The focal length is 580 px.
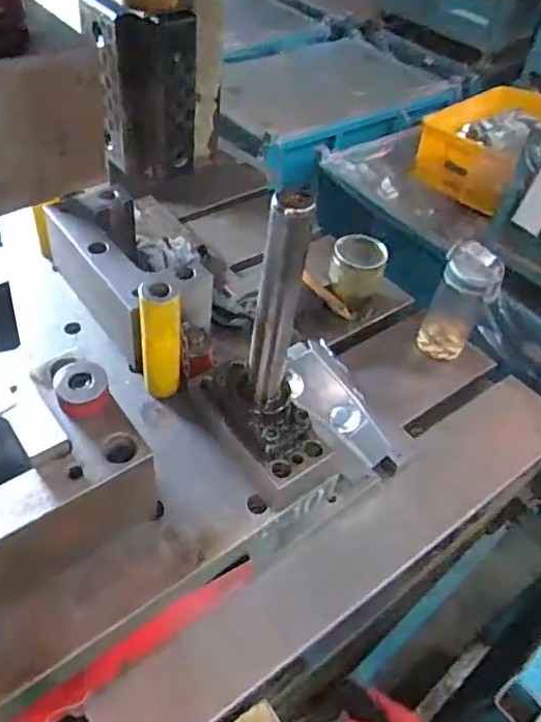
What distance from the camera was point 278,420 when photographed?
54.3 centimetres

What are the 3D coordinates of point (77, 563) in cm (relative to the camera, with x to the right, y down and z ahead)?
(-16.9, 17.5, 50.1)

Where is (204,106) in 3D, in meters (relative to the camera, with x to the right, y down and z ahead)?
(-0.131, -0.499, 1.102)

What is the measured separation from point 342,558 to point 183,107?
65.8 cm

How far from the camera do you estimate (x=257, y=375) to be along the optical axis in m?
0.519

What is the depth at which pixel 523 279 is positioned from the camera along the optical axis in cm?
192.3

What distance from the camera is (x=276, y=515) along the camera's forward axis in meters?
0.553

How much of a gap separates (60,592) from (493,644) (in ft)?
4.583

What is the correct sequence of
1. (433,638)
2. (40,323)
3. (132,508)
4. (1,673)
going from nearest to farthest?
(1,673)
(132,508)
(40,323)
(433,638)

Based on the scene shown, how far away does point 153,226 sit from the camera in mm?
1047

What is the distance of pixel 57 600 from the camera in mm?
483

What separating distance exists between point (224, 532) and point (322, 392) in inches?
10.83

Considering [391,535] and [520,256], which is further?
[520,256]

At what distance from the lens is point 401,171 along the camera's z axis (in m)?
2.320

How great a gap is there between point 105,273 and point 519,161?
145.0 centimetres

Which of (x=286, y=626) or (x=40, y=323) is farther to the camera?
(x=286, y=626)

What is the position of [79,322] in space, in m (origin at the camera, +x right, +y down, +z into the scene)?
(-0.237, -0.048, 0.695)

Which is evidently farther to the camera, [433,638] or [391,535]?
[433,638]

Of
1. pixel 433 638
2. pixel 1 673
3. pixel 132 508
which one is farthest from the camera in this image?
pixel 433 638

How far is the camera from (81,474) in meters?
0.453

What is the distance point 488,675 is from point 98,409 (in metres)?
1.501

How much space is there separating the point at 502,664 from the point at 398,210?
4.695ft

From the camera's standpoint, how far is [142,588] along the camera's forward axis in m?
0.505
